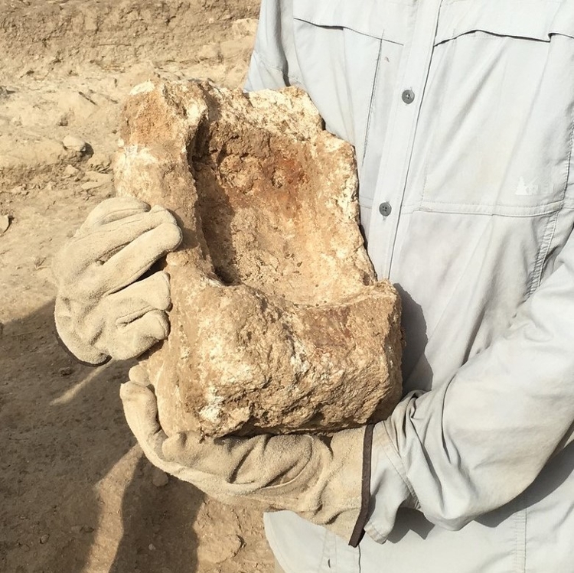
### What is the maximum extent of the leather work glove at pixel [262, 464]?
About 243 millimetres.

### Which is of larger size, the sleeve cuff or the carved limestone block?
The carved limestone block.

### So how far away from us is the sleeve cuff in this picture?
About 928 millimetres.

